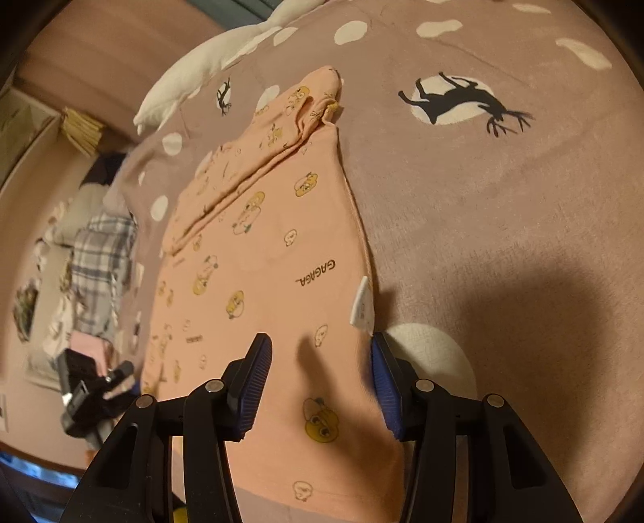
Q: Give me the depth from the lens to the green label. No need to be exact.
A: no green label in view
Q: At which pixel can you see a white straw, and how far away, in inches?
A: no white straw visible
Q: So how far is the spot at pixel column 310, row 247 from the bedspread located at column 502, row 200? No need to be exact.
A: 4 in
